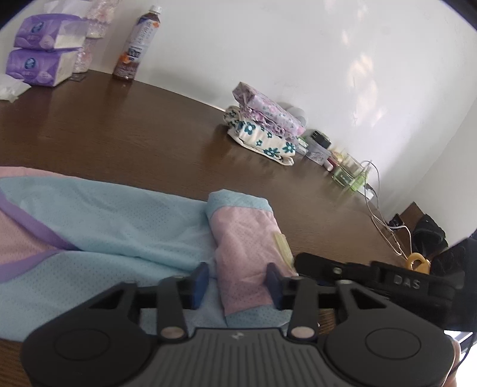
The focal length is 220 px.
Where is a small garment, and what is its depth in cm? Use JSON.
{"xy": [249, 133], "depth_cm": 44.4}
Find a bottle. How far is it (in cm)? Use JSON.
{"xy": [136, 51], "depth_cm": 37.9}
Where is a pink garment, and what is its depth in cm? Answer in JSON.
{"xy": [242, 231], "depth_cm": 19.3}
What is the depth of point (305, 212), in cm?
38.4
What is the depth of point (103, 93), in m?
0.324
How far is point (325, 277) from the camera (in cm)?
16.9
